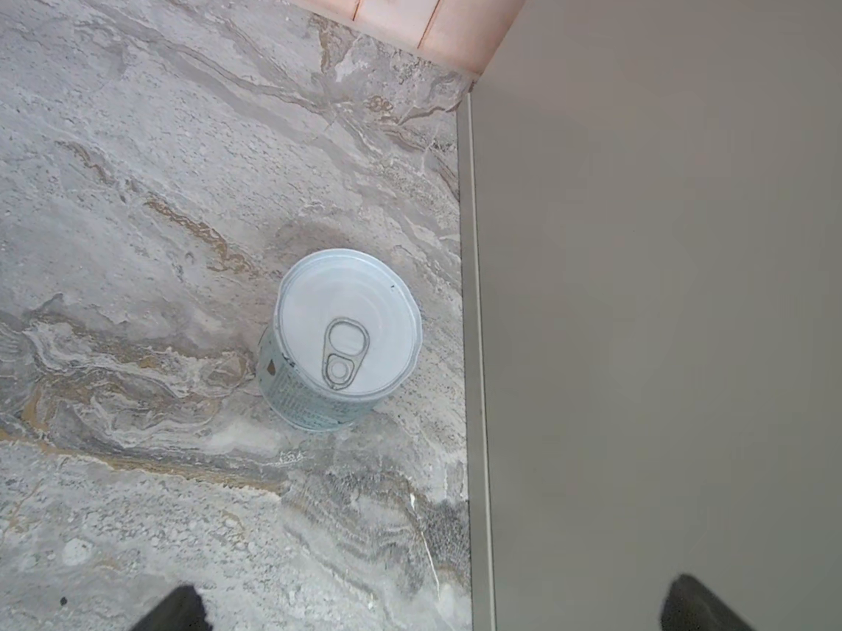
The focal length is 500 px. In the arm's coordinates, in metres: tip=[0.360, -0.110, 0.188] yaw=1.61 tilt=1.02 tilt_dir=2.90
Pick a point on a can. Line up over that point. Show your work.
Can: at (342, 341)
Where the gripper would land: (275, 613)
Offset right in the picture ≈ 0.006 m
Offset up in the picture ≈ 0.107 m
Picture right, in the arm's axes = (cos(yaw), sin(yaw)) = (cos(1.61), sin(1.61)) = (-0.039, 0.999)
Picture up, in the arm's axes = (-sin(yaw), cos(yaw)) = (-0.999, -0.039)
Move = offset right × picture right + offset up × picture up = 0.006 × (-0.039, 0.999) + 0.107 × (-0.999, -0.039) = (-0.107, 0.002) m
Target = tip + move = (0.360, -0.110) + (-0.107, 0.002) = (0.253, -0.108) m
Length of the move = √((-0.107)² + 0.002²) = 0.107 m
Already lined up (within 0.02 m)? 0.107 ≥ 0.02, so no
